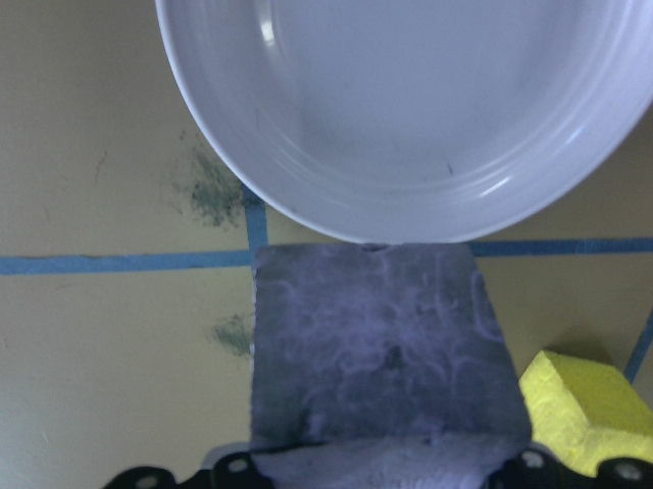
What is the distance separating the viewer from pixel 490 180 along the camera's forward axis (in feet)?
0.741

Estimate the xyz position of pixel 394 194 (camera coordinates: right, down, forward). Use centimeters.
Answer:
(3.0, -2.3, 22.8)

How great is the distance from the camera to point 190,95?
18.0cm

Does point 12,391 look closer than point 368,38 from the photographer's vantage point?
No

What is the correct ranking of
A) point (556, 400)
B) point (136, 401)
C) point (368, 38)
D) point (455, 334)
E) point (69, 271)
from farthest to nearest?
point (136, 401)
point (556, 400)
point (69, 271)
point (368, 38)
point (455, 334)

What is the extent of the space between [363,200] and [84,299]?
16.0 centimetres

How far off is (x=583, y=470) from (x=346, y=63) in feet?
0.547

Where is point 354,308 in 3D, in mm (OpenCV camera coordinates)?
(5, 16, 116)

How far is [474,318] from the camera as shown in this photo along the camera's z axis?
117 mm

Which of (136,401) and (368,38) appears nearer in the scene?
(368,38)

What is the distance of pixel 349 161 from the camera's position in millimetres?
221

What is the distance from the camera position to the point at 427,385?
0.335 feet

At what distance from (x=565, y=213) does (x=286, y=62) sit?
0.163 metres

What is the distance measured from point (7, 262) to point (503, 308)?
27.1 cm

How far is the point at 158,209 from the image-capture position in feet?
0.759

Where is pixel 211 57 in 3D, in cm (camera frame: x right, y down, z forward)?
(-4.7, -7.2, 18.4)

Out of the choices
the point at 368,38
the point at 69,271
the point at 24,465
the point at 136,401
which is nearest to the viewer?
the point at 368,38

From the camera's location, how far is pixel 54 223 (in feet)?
0.758

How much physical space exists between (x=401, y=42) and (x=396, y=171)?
0.057 m

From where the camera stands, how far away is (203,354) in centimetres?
28.0

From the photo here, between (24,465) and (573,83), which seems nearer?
(573,83)

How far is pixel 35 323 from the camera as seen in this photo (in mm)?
260

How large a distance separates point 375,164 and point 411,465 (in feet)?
0.486
